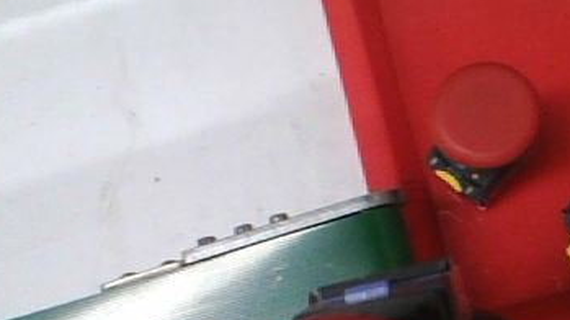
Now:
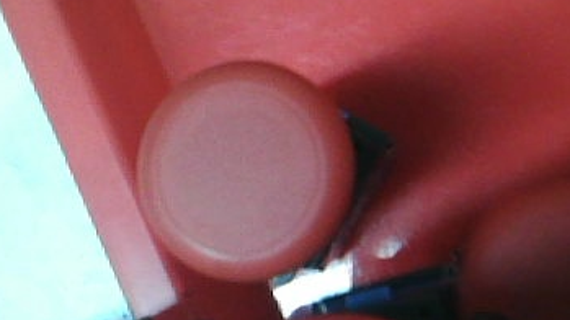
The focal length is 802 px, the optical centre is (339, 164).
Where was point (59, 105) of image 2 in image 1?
[351, 85]
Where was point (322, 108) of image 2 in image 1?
[530, 89]
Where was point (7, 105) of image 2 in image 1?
[296, 89]
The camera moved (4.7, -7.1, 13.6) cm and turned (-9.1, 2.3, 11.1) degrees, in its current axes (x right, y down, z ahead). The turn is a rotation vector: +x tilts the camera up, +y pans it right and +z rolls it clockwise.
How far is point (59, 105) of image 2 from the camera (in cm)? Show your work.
Same point in image 1: (351, 85)
Lens distortion: small
Without the rotation = (351, 85) rotated by (9.1, -2.3, -11.1) degrees = (290, -44)
Parallax in x = 290 - 59 = 231 px
Pixels from centre = 290 - 339 = -49 px
Depth = (focal length · move right - pixels from centre · move ahead) / parallax = (802 · 4.7 - (-49) · 13.6) / 231 = (3769.4 - (-666.4)) / 231 = 4435.8 / 231 = 19.2 cm
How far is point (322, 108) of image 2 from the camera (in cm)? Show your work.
Same point in image 1: (530, 89)
Lens distortion: small
Without the rotation = (530, 89) rotated by (9.1, -2.3, -11.1) degrees = (471, -74)
Parallax in y = -74 - 108 = -182 px
Pixels from centre = -74 - 164 = -238 px
Depth = (focal length · move down - pixels from centre · move ahead) / parallax = (802 · (-7.1) - (-238) · 13.6) / (-182) = (-5694.2 - (-3236.8)) / (-182) = -2457.4 / (-182) = 13.5 cm
